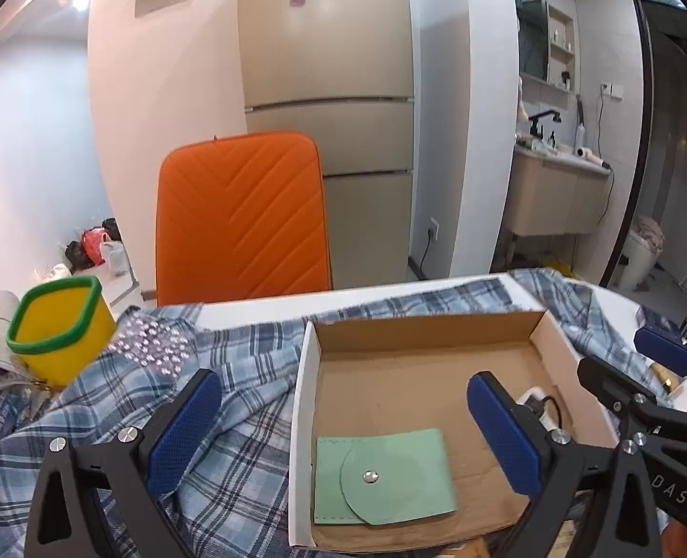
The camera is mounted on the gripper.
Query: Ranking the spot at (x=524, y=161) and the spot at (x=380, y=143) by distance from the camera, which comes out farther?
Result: spot at (x=524, y=161)
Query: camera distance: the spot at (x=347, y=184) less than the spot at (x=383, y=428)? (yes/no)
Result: No
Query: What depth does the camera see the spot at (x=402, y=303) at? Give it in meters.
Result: 0.336
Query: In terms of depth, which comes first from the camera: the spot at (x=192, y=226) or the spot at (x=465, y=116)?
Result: spot at (x=192, y=226)
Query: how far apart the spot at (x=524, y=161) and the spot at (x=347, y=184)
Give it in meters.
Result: 0.810
